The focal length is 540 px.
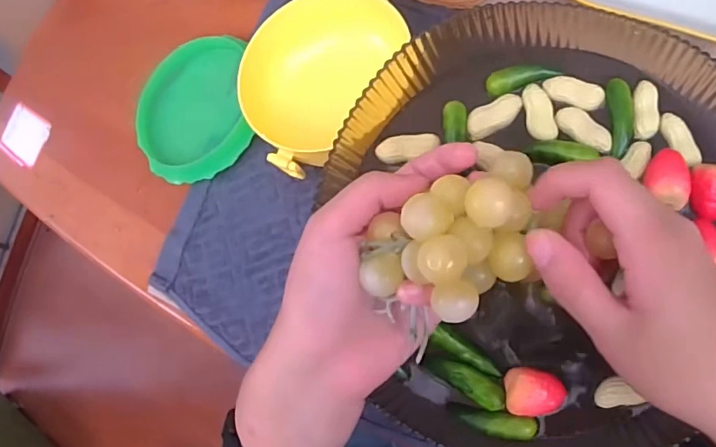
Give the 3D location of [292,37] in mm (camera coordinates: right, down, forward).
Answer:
(-49, -132, 368)

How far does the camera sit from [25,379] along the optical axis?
130.2 centimetres

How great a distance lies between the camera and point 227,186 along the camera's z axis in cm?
41.9

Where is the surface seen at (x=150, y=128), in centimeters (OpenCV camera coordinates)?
(-18.3, -7.7, 43.8)

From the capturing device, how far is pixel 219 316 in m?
0.400

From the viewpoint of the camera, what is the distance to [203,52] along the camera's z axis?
418 millimetres

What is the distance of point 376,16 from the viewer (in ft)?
1.194

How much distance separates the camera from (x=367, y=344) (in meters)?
0.250

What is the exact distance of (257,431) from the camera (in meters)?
0.254

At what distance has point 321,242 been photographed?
244 millimetres

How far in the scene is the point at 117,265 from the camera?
1.418 feet
